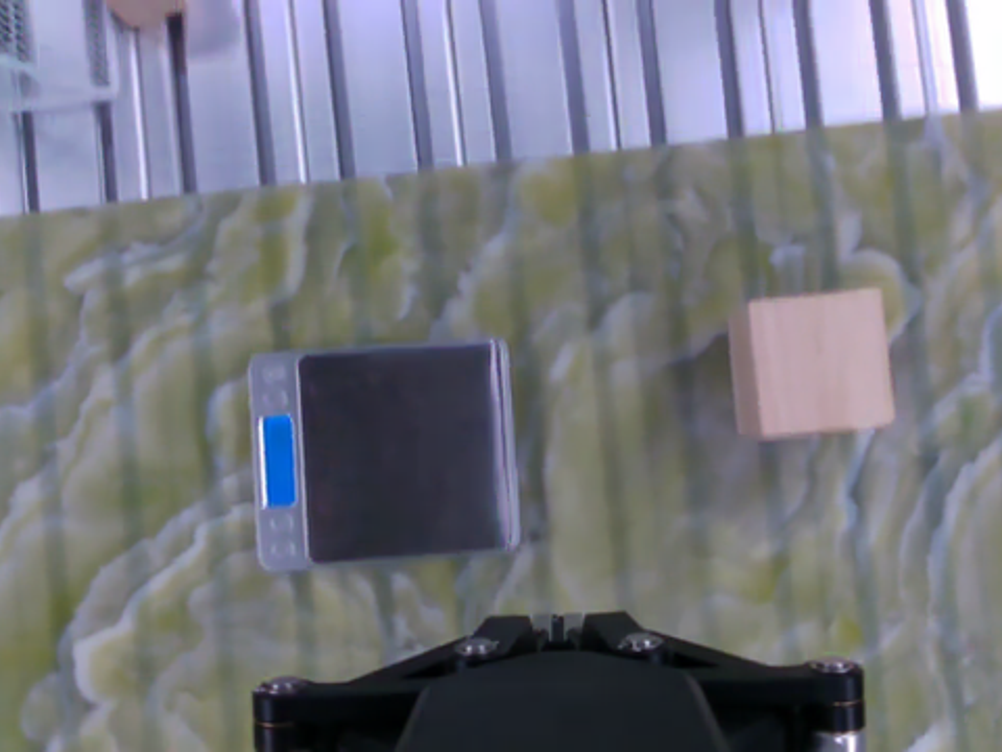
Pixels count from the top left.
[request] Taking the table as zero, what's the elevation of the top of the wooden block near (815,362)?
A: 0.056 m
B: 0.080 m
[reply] A
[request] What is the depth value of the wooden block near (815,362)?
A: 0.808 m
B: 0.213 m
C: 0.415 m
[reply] C
